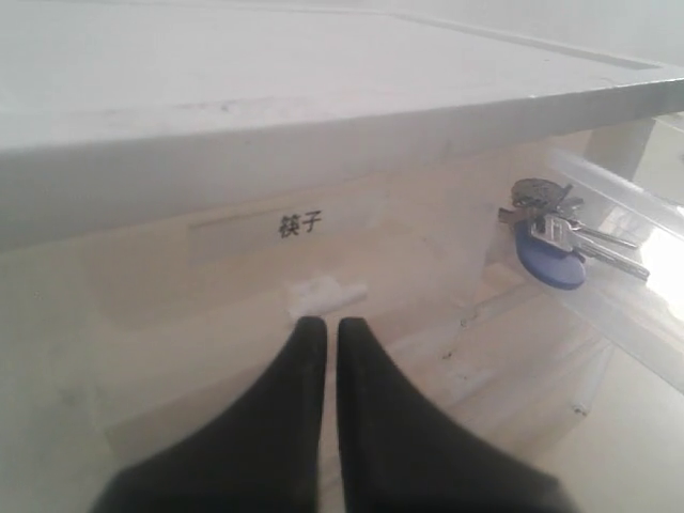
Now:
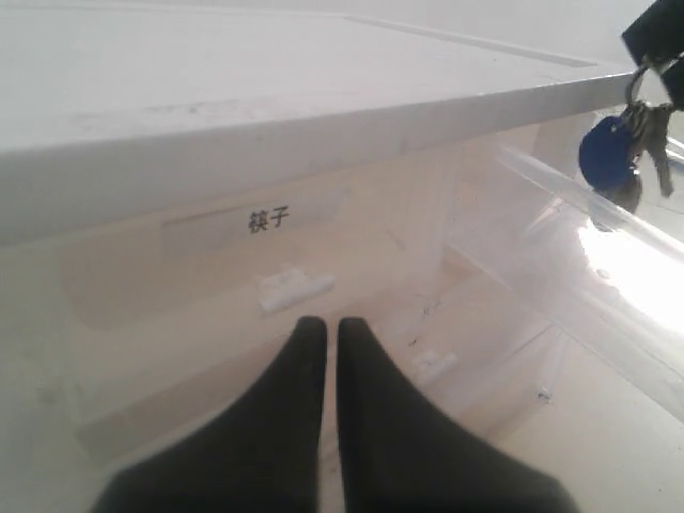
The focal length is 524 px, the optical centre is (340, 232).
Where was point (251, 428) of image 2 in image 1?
on the gripper
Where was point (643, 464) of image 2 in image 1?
[676, 472]
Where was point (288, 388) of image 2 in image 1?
on the gripper
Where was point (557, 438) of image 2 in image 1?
[588, 443]
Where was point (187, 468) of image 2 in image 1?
on the gripper
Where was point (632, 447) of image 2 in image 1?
[665, 454]
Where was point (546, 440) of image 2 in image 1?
[577, 445]
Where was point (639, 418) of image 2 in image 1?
[673, 425]
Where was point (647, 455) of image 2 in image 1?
[680, 463]
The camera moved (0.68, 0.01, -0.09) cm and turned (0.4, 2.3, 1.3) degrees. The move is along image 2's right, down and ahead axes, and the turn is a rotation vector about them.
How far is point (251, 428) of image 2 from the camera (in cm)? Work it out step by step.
Same point in image 1: it moves with the camera, so can't triangulate
Depth by eye ≈ 7.0 cm
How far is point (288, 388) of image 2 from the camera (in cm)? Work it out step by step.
Same point in image 1: it moves with the camera, so can't triangulate
Depth by eye ≈ 8.2 cm
